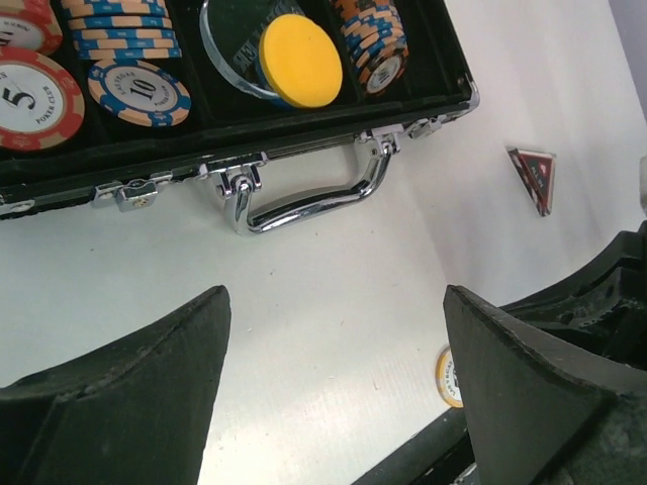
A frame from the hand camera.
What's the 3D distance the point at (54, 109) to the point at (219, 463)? 16.2 cm
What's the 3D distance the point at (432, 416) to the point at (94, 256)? 21.6 cm
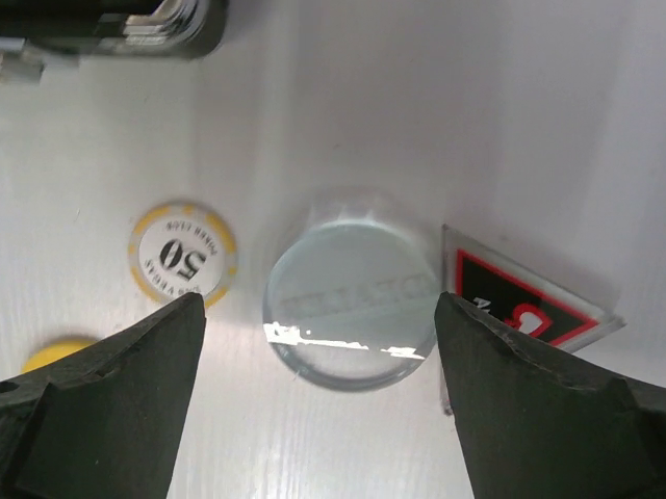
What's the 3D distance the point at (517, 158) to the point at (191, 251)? 11.8 cm
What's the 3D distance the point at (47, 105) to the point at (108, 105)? 2.2 cm
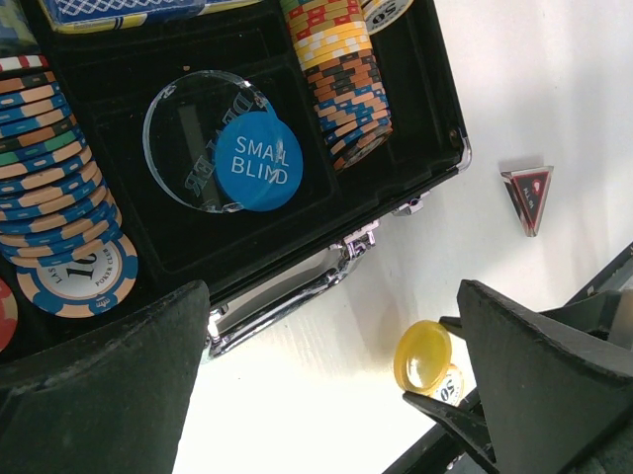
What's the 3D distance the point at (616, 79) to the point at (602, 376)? 52.7 cm
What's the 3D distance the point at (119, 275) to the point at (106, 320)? 1.8 cm
